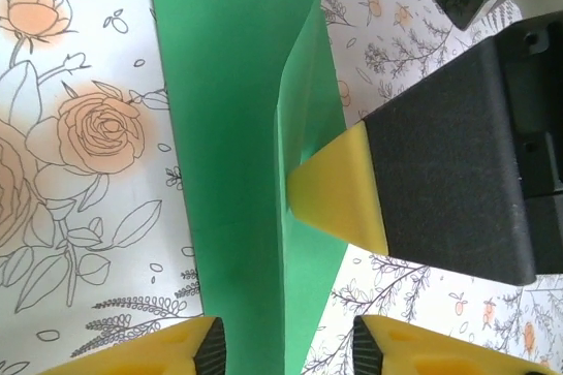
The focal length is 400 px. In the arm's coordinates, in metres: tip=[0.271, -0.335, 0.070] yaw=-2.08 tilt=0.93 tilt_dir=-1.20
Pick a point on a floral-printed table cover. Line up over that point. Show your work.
Floral-printed table cover: at (69, 252)
Where the gripper would land: (183, 316)
Error right in the picture ~ -0.037 m
Error up in the picture ~ 0.021 m
Picture right, in the arm's axes = (cos(yaw), sin(yaw)) = (cos(-2.08), sin(-2.08)) = (-0.487, -0.873)
Picture up, in the arm's axes = (-sin(yaw), cos(yaw)) = (0.873, -0.487)
Move = error right * picture right + error up * picture up = -0.037 * (-0.487, -0.873) + 0.021 * (0.873, -0.487) = (0.036, 0.022) m
Target = tip + move = (0.271, -0.335) + (0.036, 0.022) = (0.307, -0.313) m
Length of the move = sqrt(0.036**2 + 0.022**2) = 0.042 m
Lined up already (within 0.02 m)? 0.042 >= 0.02, so no
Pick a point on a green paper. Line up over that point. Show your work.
Green paper: at (249, 70)
Where the gripper would land: (183, 316)
Error right in the picture ~ 0.019 m
Error up in the picture ~ 0.092 m
Picture right, in the arm's axes = (cos(yaw), sin(yaw)) = (cos(-2.08), sin(-2.08)) = (-0.487, -0.873)
Picture up, in the arm's axes = (-sin(yaw), cos(yaw)) = (0.873, -0.487)
Move = error right * picture right + error up * picture up = 0.019 * (-0.487, -0.873) + 0.092 * (0.873, -0.487) = (0.071, -0.061) m
Target = tip + move = (0.271, -0.335) + (0.071, -0.061) = (0.342, -0.396) m
Length of the move = sqrt(0.071**2 + (-0.061)**2) = 0.094 m
Lined up already (within 0.02 m)? 0.094 >= 0.02, so no
